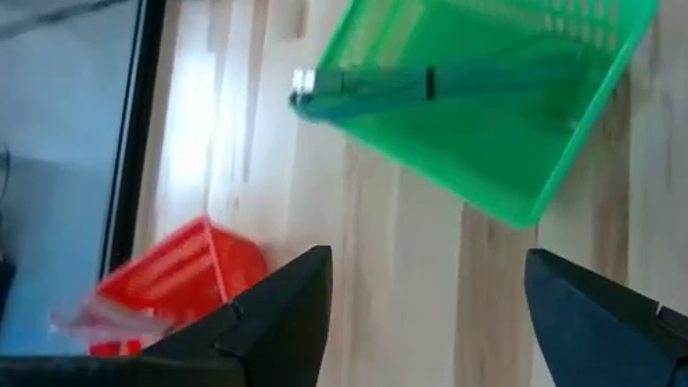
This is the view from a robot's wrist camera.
> Give the horizontal direction the green plastic basket located at (458,7) has to move in to be centred in the image.
left
> For a robot that picked up the red basket located at (201,265), which way would it carry it to reach the green plastic basket located at (458,7), left or right in the frame?
right
> Starting at the green plastic basket located at (458,7) in the picture, would you move down or up to reach the red basket located at (201,265)?
down
